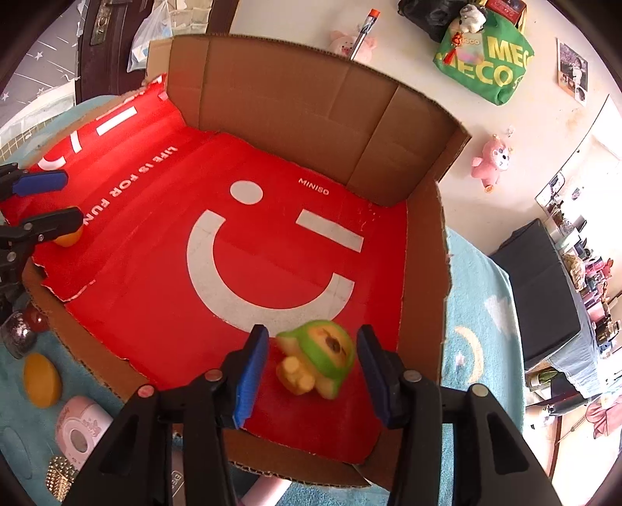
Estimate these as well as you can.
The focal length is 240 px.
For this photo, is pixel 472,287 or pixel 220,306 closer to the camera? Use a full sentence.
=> Between pixel 472,287 and pixel 220,306, the one closer to the camera is pixel 220,306.
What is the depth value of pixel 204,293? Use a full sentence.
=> The picture puts pixel 204,293 at a depth of 147mm.
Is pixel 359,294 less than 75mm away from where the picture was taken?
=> No
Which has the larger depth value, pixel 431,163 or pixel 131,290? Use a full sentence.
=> Between pixel 431,163 and pixel 131,290, the one lying at greater depth is pixel 431,163.
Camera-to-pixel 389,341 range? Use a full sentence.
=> As far as I can tell, pixel 389,341 is 146mm from the camera.
